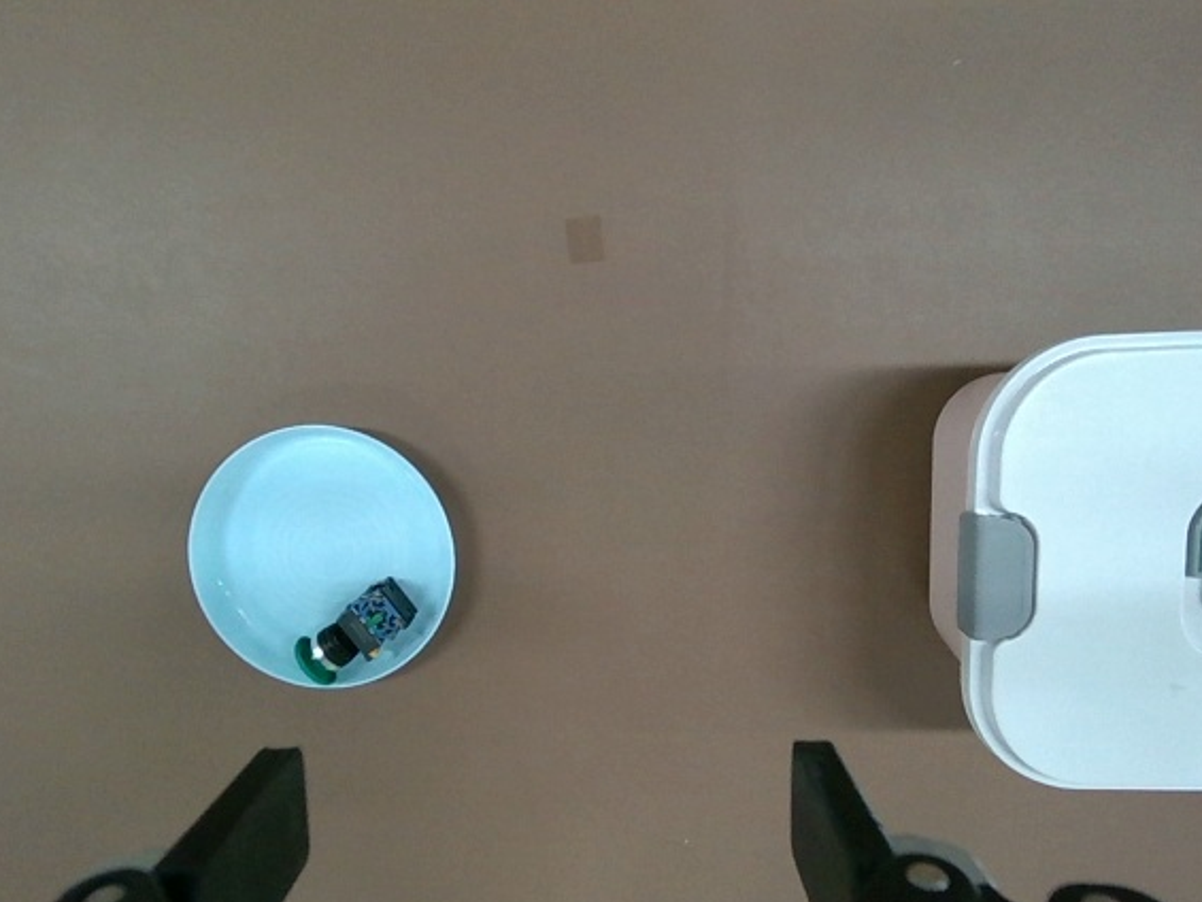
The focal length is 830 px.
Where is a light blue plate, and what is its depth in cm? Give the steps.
Pixel: (313, 513)
Edges: (190, 556), (454, 556)
Size in pixels = 454 - 190 = 264 px
Real size ≈ 18.6 cm
Depth = focal length * real size / size in pixels = 830 * 18.6 / 264 = 58.5 cm
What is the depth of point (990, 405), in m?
0.409
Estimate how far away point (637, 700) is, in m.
0.584
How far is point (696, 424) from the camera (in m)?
0.559
